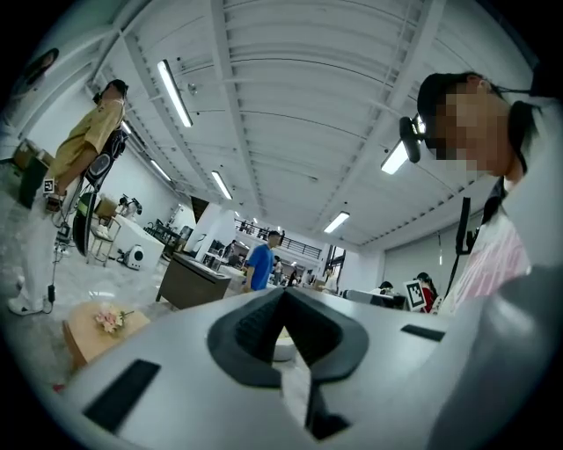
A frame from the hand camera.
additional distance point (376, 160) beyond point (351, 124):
0.27 metres
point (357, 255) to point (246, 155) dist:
4.08 metres
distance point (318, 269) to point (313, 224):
1.47 metres
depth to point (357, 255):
3.79 metres
